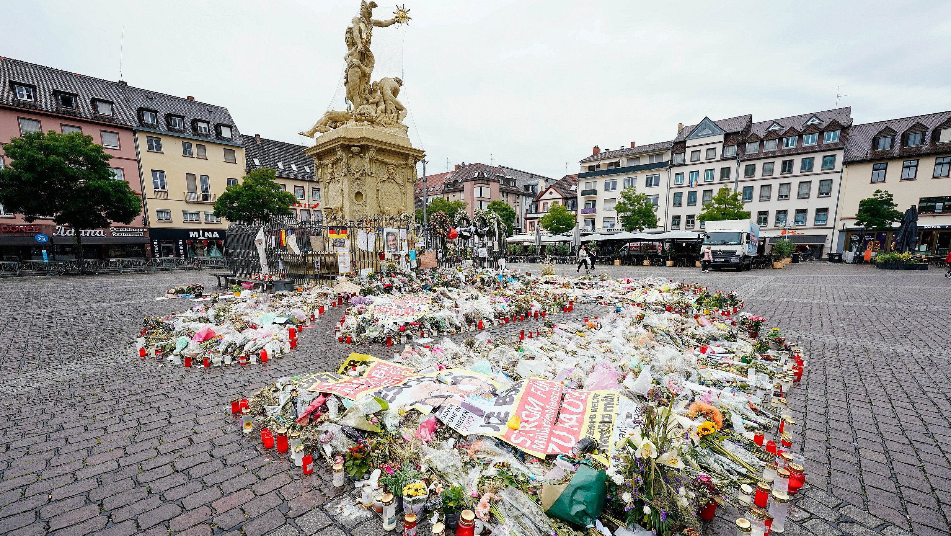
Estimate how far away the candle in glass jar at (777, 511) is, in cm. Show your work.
Edges: (781, 491), (774, 531)
True span ≈ 26.8 cm
Span in pixels = √((781 - 774)² + (531 - 491)²) = 41 px
Focal length ≈ 360 px
Distance = focal length × true span / span in pixels = 360 × 26.8 / 41 = 235.3 cm
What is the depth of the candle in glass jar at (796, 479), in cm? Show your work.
Edges: (794, 462), (793, 493)
True span ≈ 23.4 cm
Span in pixels = √((794 - 793)² + (493 - 462)²) = 31 px
Distance = focal length × true span / span in pixels = 360 × 23.4 / 31 = 271.7 cm
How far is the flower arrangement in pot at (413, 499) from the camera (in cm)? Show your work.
Edges: (418, 480), (418, 519)
True span ≈ 27.4 cm
Span in pixels = 519 - 480 = 39 px
Distance = focal length × true span / span in pixels = 360 × 27.4 / 39 = 252.9 cm
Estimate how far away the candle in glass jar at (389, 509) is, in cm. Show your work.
Edges: (388, 493), (390, 530)
True span ≈ 25.4 cm
Span in pixels = √((390 - 388)² + (530 - 493)²) = 37 px
Distance = focal length × true span / span in pixels = 360 × 25.4 / 37 = 247.1 cm
